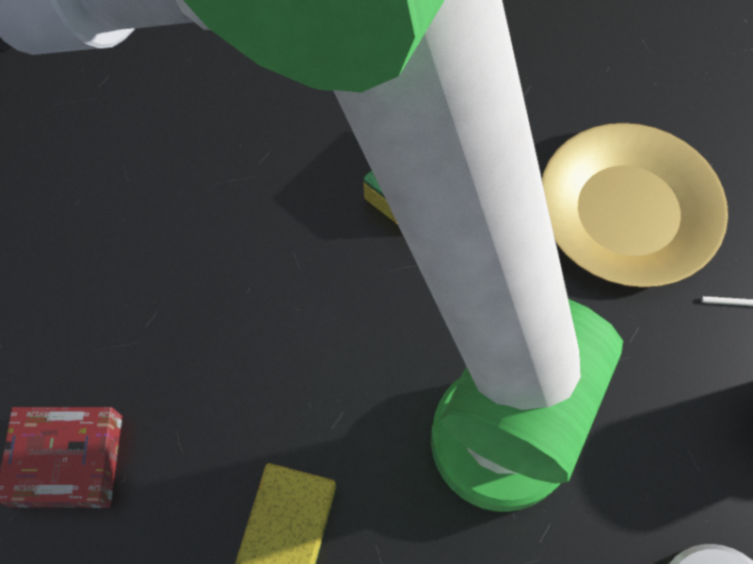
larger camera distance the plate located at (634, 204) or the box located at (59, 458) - the plate
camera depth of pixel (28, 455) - 63.8 cm
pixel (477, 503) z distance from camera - 63.5 cm
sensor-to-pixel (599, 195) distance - 75.4 cm
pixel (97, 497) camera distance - 62.5 cm
